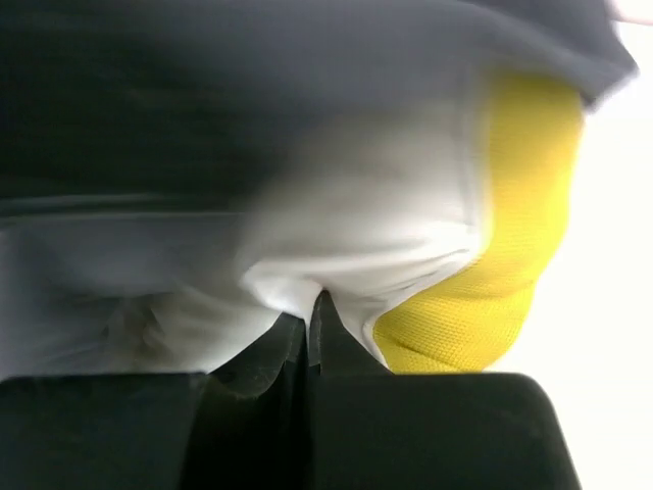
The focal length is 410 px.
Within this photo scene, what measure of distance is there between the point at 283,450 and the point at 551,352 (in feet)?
0.773

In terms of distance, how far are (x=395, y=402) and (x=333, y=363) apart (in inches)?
1.99

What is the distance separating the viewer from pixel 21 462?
0.098ft

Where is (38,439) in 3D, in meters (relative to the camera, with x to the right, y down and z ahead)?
(-0.022, 0.015, 0.031)

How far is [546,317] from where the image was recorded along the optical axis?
10.09 inches

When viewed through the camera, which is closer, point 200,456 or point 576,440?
point 200,456

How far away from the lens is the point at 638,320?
237 mm

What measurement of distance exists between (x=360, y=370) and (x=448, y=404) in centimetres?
4.7

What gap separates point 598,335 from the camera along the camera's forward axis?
0.240m

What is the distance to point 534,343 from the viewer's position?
251 mm

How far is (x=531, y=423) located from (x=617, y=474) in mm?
236

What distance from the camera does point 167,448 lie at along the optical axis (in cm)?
3.0

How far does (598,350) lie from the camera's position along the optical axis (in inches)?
9.26

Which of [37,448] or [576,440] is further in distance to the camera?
[576,440]

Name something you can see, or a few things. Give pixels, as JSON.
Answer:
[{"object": "dark pillowcase", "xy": [255, 92]}]

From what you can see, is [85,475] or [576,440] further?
[576,440]

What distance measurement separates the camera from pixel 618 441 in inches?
8.20

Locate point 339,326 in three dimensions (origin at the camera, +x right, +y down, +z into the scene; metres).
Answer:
(0.003, 0.021, 0.106)
